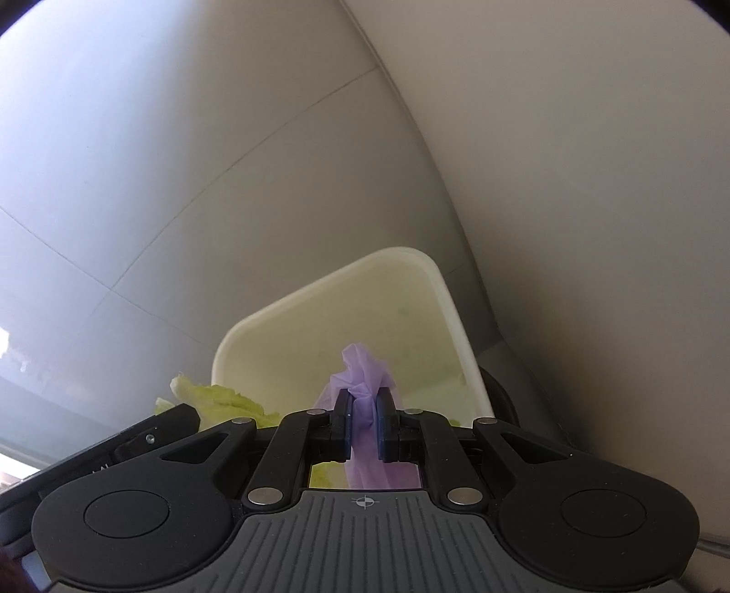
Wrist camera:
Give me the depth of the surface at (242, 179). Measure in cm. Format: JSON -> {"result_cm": 24.1}
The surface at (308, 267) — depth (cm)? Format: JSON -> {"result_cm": 33.3}
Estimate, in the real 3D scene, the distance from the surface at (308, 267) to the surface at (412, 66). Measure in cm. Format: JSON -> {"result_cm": 20.9}
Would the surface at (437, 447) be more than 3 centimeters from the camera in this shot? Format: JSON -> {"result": true}
